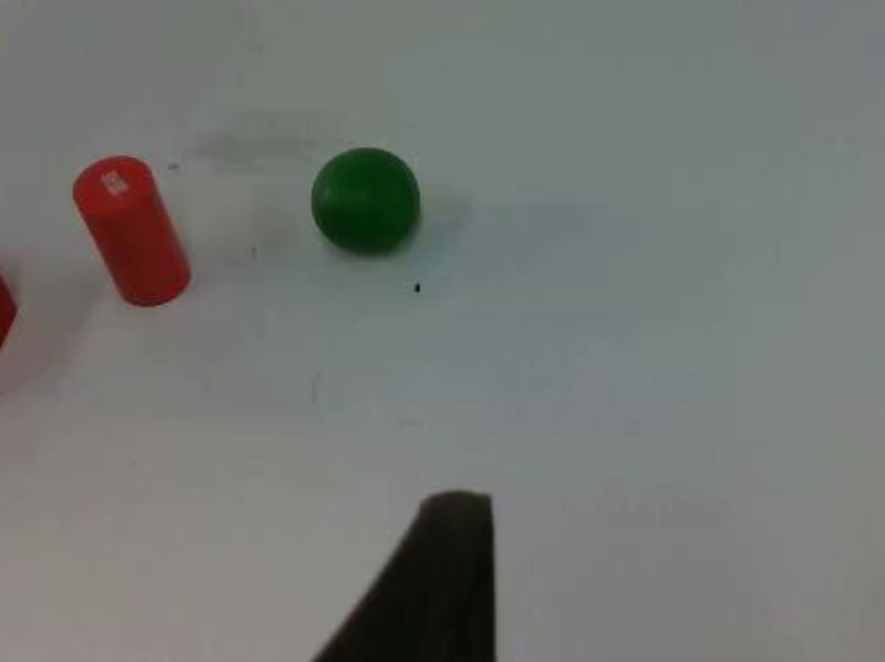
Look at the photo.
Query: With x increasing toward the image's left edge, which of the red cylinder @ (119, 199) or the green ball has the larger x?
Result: the red cylinder
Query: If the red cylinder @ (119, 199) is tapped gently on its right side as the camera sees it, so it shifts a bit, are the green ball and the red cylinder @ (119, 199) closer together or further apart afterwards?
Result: further apart
